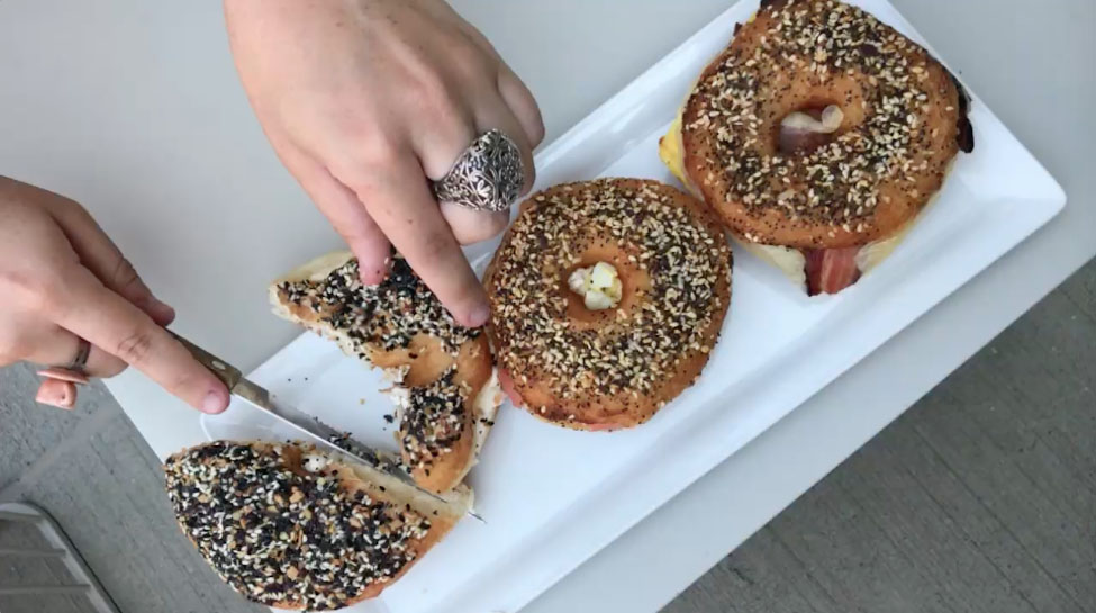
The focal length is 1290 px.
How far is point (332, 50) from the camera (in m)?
0.442
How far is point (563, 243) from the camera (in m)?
0.538
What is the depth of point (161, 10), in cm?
58.1
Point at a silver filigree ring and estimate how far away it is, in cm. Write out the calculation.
Location: (485, 174)
Edge pixels: (440, 201), (521, 151)
Apparent span = √((521 − 440)² + (201 − 151)²) = 95 px
Real span ≈ 3.3 cm
Depth = focal length × real span ÷ apparent span = 1290 × 3.3 ÷ 95 = 44.8 cm
